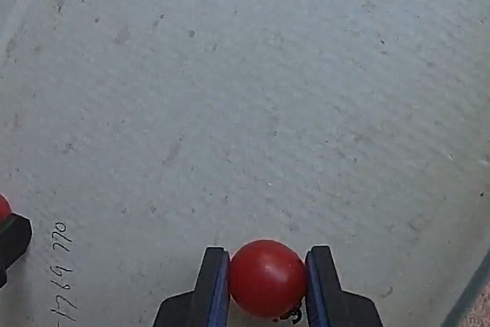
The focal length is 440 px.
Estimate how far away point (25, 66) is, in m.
0.165
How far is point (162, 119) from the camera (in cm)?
14.6
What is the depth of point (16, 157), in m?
0.163
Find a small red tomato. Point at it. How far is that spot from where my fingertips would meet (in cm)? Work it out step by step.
Where the fingertips would meet: at (267, 272), depth: about 12.9 cm
Small red tomato: at (265, 271), depth: about 11.5 cm
Forward = object depth - fingertip depth = 11.5 - 12.9 = -1.4 cm
Right of the fingertips: about -0.1 cm
Down from the fingertips: about -0.4 cm
Straight-line distance = sqrt(forward^2 + right^2 + down^2) = sqrt((-1.4)^2 + (-0.1)^2 + (-0.4)^2) = 1.5 cm
